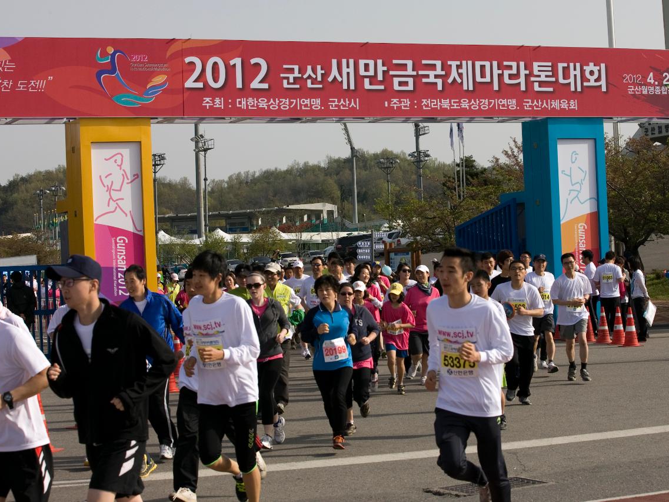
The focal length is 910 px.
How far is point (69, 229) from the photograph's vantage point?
1609cm

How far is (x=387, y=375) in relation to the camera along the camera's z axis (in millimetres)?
14369

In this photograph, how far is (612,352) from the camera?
52.5ft

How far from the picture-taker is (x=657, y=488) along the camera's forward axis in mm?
6776

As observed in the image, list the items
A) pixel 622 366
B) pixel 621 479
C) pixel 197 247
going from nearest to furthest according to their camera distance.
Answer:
pixel 621 479 → pixel 622 366 → pixel 197 247

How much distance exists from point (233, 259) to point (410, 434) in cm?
6049

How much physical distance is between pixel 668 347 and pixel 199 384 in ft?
39.9

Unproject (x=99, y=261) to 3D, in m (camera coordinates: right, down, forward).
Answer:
(-4.05, 0.17, 15.60)

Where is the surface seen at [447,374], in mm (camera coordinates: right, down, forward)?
(724, 792, 5832)

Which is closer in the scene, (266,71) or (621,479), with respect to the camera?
(621,479)

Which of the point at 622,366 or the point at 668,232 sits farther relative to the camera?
the point at 668,232

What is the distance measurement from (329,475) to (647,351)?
32.5 feet

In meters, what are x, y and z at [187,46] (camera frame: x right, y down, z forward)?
(-2.60, -3.64, 16.11)

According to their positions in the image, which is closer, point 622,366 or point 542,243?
point 622,366

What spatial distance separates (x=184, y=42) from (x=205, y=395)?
36.0 ft

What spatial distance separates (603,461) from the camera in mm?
7791

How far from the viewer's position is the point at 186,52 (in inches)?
634

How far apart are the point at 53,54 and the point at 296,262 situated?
6162mm

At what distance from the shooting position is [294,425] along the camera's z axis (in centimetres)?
1027

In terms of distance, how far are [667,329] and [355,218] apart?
5492cm

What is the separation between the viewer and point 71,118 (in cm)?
1561

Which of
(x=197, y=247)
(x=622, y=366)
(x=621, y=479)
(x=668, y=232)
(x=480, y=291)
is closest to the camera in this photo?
(x=621, y=479)

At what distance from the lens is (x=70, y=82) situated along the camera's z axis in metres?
15.5
